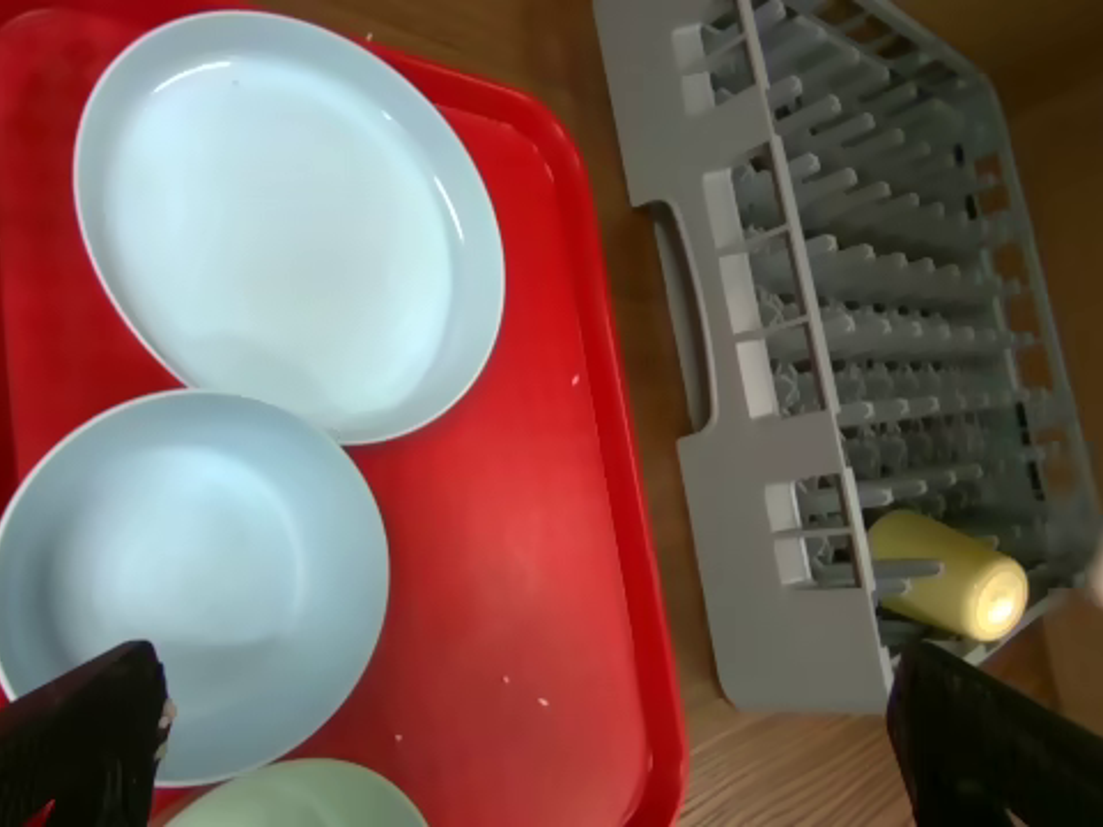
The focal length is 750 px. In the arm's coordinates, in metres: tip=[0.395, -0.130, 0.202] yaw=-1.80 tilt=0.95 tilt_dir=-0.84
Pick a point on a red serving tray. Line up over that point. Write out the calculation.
Red serving tray: pixel (511, 713)
Going straight down, the gripper lands at: (144, 643)
Gap right in the image ≈ 0.162 m
Gap up in the image ≈ -0.032 m
Image right, in the arm's axes = (cos(yaw), sin(yaw)) = (cos(-1.80), sin(-1.80)) = (-0.227, -0.974)
Image up, in the arm's axes = (-sin(yaw), cos(yaw)) = (0.974, -0.227)
Move = gap right × image right + gap up × image up = 0.162 × (-0.227, -0.974) + (-0.032) × (0.974, -0.227) = (-0.068, -0.151) m
Target = tip + move = (0.395, -0.130) + (-0.068, -0.151) = (0.327, -0.281) m
Length of the move = √((-0.068)² + (-0.151)²) = 0.166 m
Lined up already (within 0.02 m)? 0.166 ≥ 0.02, so no
